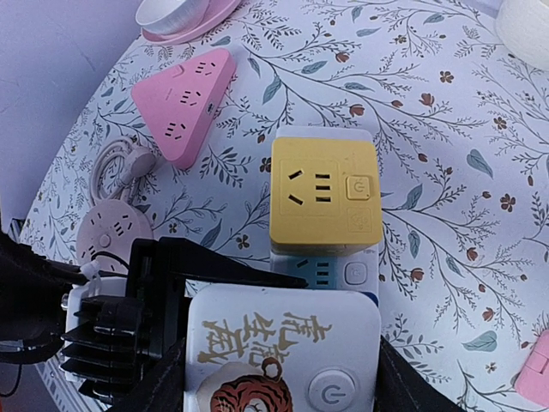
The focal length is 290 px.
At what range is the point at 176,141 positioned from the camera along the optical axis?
29.4 cm

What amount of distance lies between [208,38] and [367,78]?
241 mm

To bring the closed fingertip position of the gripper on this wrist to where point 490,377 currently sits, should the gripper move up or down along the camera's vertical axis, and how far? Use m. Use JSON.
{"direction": "down", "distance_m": 0.097}

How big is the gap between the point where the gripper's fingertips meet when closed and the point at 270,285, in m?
0.068

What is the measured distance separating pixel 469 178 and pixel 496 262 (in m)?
0.078

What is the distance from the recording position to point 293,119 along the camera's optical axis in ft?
0.957

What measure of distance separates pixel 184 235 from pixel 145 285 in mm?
156

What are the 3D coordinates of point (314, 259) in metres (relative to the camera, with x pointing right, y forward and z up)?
(0.023, 0.169, -0.032)

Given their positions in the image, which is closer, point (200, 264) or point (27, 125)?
point (200, 264)

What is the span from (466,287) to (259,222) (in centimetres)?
19.7

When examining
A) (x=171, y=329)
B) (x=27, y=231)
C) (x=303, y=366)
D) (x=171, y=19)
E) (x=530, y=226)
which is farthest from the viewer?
(x=27, y=231)

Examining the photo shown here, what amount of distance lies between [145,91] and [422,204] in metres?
0.328

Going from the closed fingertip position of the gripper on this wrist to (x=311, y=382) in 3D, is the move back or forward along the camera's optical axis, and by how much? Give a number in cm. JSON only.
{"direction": "back", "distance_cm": 2.0}

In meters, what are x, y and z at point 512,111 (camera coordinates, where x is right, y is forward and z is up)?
(0.240, 0.219, 0.095)

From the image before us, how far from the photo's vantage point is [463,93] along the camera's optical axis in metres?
0.240

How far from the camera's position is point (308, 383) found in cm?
7.4

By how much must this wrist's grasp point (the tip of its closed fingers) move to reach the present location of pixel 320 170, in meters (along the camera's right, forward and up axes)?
(0.022, 0.056, 0.070)

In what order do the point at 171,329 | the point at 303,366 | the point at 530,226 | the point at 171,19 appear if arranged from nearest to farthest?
the point at 303,366, the point at 171,329, the point at 530,226, the point at 171,19

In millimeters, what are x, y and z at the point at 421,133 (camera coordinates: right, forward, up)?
(137, 247, 67)

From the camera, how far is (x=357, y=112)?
0.272 meters

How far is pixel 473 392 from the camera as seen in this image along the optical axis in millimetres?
177

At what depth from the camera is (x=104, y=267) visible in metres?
0.279

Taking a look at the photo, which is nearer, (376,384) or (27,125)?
(376,384)

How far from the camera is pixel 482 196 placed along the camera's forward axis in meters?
0.216

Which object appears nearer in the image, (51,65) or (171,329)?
(171,329)

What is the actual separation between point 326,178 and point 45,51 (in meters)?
0.556

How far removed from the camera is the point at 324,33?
0.308m
